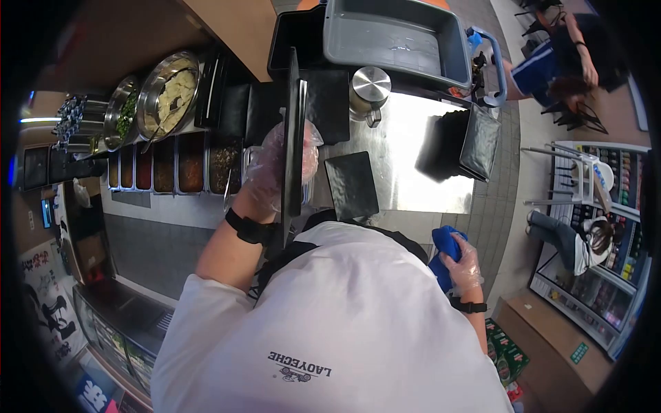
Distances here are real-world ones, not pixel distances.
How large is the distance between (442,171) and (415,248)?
15.89 inches

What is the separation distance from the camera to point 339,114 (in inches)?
18.87

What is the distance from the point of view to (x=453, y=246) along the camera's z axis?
46.0 cm

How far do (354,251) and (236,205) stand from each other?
0.210m

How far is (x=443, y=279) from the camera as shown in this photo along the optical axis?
46.4 centimetres

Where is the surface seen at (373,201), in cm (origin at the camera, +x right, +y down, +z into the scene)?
(11.9, -0.7, 65.0)

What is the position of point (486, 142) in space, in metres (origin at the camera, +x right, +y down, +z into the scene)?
(0.454, -0.183, 0.496)

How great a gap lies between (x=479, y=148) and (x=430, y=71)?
374mm

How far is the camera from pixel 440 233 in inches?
19.64

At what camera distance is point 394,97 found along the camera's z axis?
143.1cm

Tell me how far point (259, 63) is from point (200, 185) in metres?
0.533

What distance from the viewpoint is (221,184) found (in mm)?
697

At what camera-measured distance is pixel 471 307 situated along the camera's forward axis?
37.2 cm

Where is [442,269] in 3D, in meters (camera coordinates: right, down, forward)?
(0.273, 0.166, 0.466)

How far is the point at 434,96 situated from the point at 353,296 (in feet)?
2.971

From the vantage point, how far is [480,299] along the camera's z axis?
1.226 feet

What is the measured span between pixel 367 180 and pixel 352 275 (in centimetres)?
39.2

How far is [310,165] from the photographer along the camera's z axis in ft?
0.909
